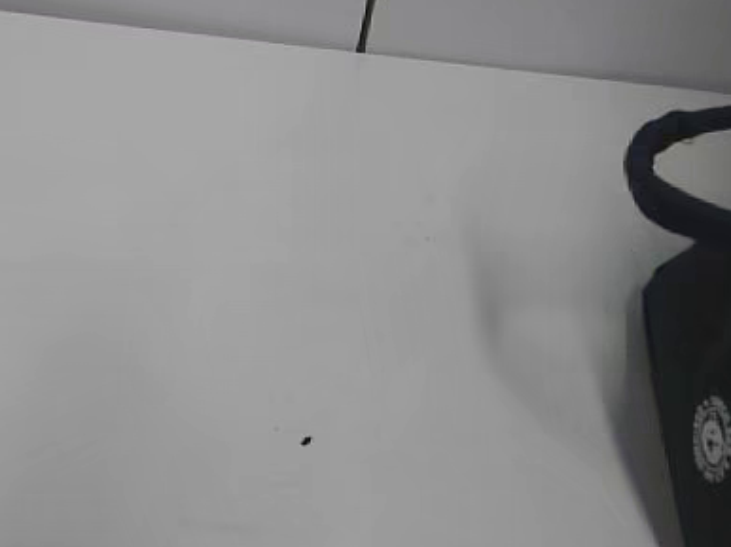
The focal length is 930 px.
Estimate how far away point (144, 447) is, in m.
0.410
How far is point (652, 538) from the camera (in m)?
0.409
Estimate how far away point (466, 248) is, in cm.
52.1
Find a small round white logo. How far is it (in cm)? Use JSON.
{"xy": [713, 421], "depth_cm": 38.1}
